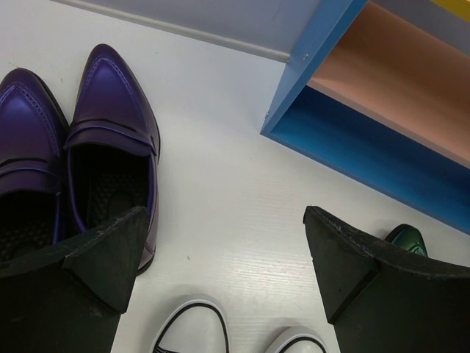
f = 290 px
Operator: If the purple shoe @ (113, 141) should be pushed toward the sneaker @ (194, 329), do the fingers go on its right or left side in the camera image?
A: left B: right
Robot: A: left
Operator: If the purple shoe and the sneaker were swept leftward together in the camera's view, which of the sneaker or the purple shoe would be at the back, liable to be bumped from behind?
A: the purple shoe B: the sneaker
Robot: B: the sneaker
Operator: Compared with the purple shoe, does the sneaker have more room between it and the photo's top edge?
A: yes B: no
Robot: A: yes
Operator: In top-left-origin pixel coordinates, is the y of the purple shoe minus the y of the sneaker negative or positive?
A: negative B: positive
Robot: A: negative
